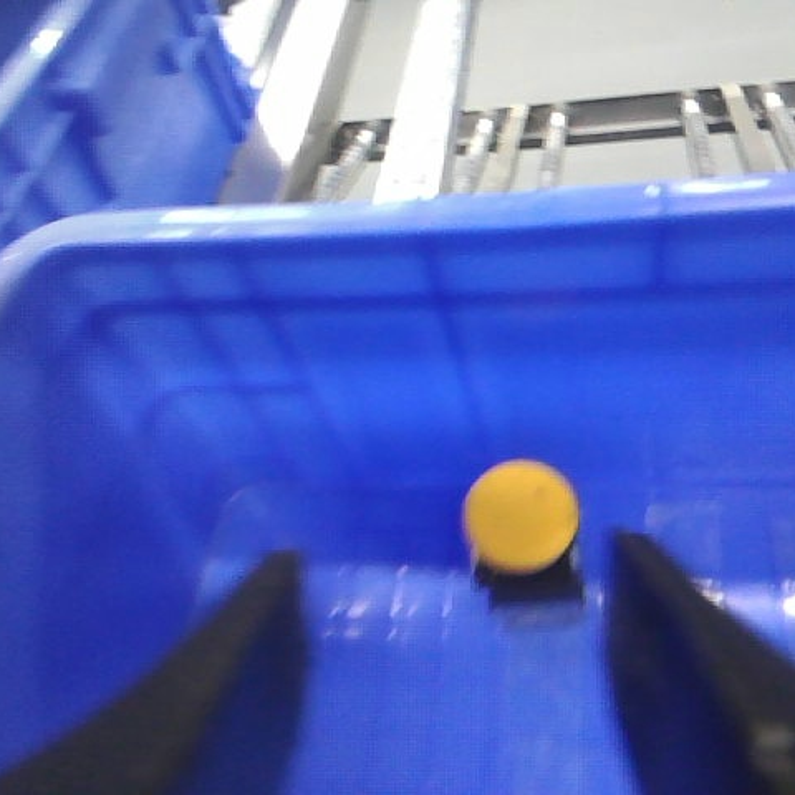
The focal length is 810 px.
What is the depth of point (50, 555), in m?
0.266
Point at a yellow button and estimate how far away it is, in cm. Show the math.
Location: (519, 512)
Endpoints: (464, 515), (578, 515)
Span in the image = 578 - 464 = 114 px
Physical span ~ 3.7 cm
Distance = focal length * physical span / span in the image = 810 * 3.7 / 114 = 26.3 cm
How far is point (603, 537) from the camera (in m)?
0.328
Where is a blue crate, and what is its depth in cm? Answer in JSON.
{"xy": [169, 396], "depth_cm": 31.7}
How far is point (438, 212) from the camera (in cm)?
23.7
